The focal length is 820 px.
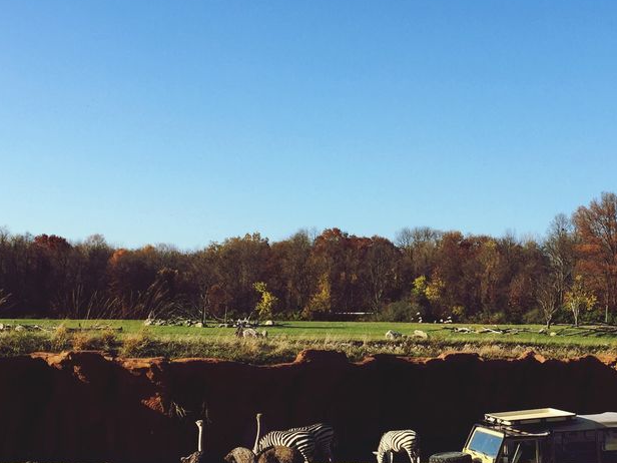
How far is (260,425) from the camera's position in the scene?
26.0m

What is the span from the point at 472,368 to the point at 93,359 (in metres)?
13.5

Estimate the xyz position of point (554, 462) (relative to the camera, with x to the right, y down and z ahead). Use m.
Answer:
(4.84, 4.56, 15.65)

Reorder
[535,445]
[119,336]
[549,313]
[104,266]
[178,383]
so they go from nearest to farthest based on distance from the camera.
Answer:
1. [535,445]
2. [178,383]
3. [119,336]
4. [549,313]
5. [104,266]

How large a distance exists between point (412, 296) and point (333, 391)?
1889 inches

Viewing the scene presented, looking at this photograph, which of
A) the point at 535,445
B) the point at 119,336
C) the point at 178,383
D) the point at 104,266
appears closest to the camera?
the point at 535,445

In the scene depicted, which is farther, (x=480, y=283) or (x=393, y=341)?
(x=480, y=283)

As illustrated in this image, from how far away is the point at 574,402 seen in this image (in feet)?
101

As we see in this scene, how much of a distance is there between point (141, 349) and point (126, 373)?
3096 millimetres

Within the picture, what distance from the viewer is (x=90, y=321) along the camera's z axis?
4087cm

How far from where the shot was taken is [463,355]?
30.4 metres

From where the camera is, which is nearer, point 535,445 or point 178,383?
point 535,445

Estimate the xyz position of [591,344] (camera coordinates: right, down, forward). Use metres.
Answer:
(14.66, 5.87, 41.04)

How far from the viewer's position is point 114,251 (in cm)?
7623

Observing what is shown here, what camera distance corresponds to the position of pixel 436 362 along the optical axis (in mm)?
29987

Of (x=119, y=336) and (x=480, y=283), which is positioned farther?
(x=480, y=283)

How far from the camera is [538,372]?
3083 cm

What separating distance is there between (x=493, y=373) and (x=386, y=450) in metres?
8.53

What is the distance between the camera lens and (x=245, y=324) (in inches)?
1832

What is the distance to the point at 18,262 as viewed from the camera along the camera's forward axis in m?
61.7

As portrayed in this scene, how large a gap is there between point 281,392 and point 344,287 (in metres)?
48.9

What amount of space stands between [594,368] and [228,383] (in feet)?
47.5

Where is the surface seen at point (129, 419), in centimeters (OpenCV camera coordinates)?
(-536, 575, 2580)
